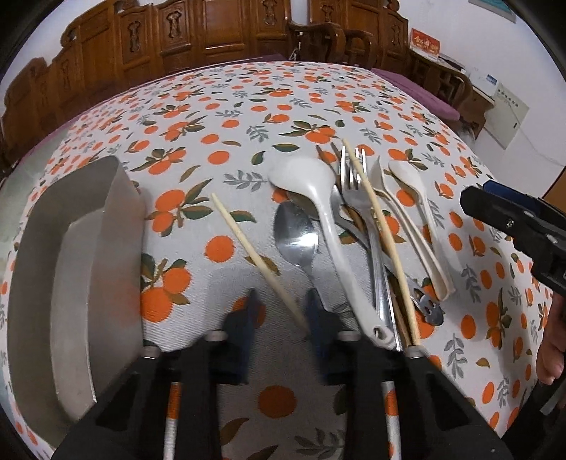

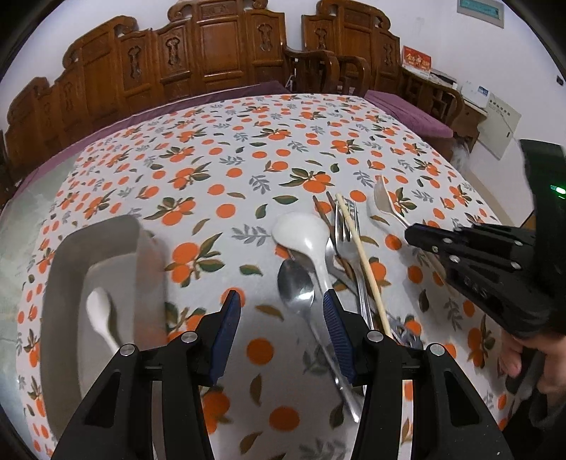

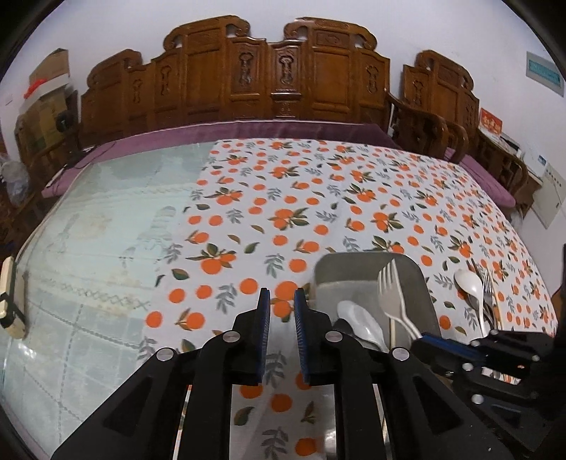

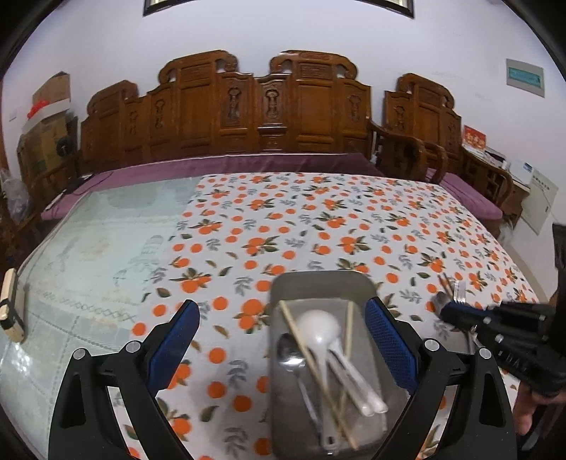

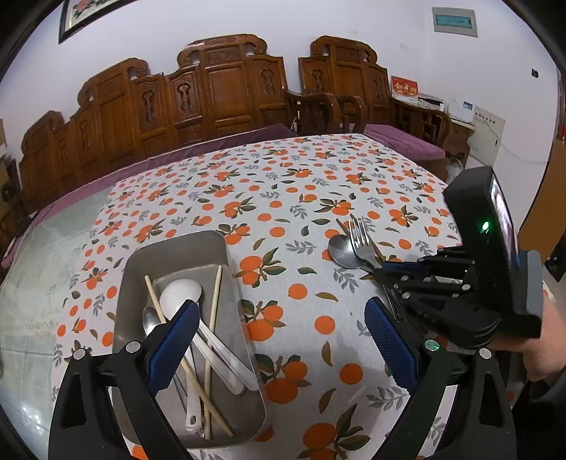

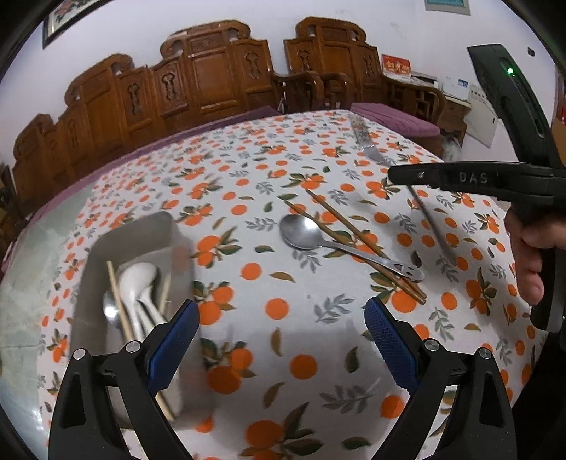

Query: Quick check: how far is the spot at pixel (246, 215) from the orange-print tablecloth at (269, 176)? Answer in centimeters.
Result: 9.8 centimeters
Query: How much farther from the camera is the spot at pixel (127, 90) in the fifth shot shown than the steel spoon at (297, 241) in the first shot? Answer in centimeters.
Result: 64.0 centimeters
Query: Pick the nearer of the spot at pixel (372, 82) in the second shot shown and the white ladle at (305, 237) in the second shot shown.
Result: the white ladle at (305, 237) in the second shot shown
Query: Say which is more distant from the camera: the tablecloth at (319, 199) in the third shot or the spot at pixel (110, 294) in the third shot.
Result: the tablecloth at (319, 199) in the third shot
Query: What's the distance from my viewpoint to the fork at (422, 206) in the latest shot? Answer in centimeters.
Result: 26.5 centimeters
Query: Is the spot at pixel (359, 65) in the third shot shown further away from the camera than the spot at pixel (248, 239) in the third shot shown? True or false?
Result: true
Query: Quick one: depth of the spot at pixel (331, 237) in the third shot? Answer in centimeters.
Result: 30.5 centimeters
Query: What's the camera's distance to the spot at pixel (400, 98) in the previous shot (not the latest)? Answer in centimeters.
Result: 122.0 centimeters
